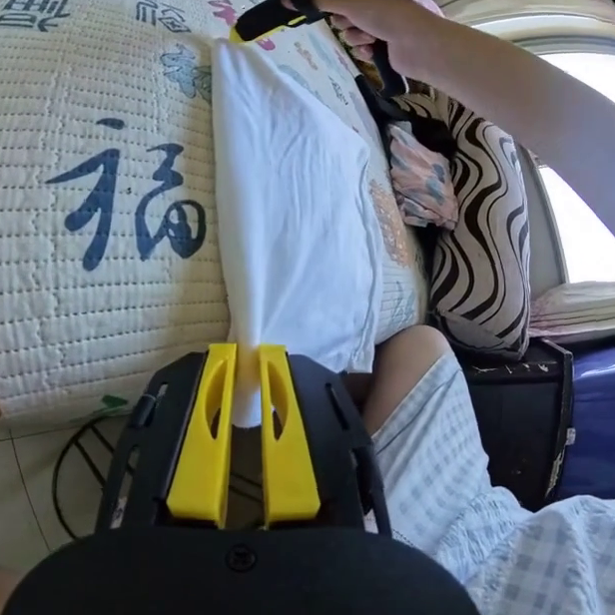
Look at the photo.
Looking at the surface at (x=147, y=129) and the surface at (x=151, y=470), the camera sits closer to the surface at (x=151, y=470).
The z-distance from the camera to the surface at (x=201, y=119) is 6.7 in.
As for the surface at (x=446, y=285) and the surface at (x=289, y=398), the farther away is the surface at (x=446, y=285).
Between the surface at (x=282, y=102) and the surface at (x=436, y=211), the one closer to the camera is the surface at (x=282, y=102).
